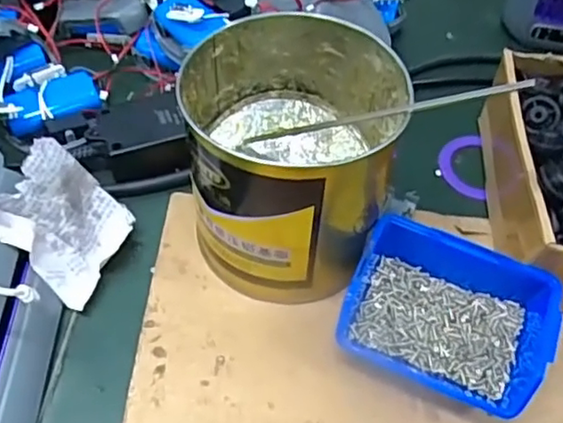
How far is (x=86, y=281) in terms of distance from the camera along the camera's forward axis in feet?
1.269

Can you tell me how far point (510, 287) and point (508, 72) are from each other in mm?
148

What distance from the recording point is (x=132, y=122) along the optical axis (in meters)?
0.431

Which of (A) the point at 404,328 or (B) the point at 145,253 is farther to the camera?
(B) the point at 145,253

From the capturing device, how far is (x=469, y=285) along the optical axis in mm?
385

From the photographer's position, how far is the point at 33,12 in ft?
1.582

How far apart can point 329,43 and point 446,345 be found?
19.1 cm

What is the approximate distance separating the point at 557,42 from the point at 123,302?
1.356ft

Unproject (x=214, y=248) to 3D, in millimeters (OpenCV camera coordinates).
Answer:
(-40, 23, 374)

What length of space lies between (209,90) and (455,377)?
219mm

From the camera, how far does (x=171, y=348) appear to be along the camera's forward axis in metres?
0.363

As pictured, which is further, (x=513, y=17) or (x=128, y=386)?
(x=513, y=17)

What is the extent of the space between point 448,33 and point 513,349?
0.307m

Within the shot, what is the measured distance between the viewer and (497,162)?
1.395 feet

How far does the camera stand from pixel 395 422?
34.5cm

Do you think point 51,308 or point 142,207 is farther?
point 142,207

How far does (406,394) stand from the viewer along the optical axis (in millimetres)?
354

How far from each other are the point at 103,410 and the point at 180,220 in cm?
13.1

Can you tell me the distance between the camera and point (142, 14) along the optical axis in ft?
1.617

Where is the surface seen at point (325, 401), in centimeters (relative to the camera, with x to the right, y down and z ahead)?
(2.5, 10.7, 34.9)

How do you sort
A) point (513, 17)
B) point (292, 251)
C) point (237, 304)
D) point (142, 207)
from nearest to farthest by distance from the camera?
1. point (292, 251)
2. point (237, 304)
3. point (142, 207)
4. point (513, 17)

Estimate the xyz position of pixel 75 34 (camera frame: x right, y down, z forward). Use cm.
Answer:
(-16.8, -14.4, 50.6)

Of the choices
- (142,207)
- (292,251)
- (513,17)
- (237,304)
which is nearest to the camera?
(292,251)
